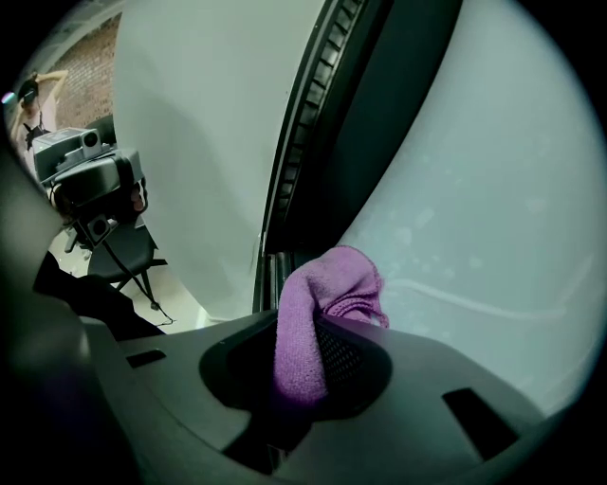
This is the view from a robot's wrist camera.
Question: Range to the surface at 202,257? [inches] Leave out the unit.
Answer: 12.9

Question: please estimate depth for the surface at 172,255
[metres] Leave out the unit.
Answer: 0.336

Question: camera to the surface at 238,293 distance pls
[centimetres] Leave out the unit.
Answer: 43.7

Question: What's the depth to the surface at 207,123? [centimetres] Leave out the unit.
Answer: 14.2

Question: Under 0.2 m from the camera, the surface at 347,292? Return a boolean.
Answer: true

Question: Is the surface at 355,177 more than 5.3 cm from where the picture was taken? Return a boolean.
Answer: true

